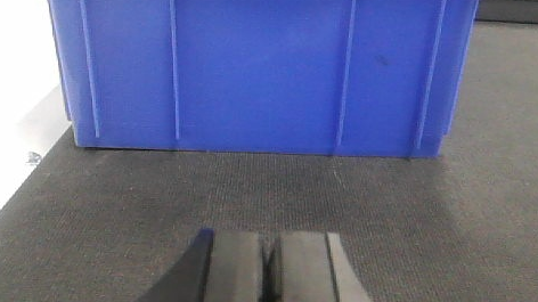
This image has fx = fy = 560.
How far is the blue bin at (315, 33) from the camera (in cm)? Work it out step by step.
Real span ≈ 31.5 cm
Edges: (53, 25), (469, 38)
Span in the image = √((469 - 53)² + (38 - 25)²) = 416 px
Distance = focal length × real span / span in the image = 560 × 31.5 / 416 = 42.4 cm
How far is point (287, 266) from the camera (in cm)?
10.1
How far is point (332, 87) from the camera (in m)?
0.446
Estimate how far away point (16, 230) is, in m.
0.367
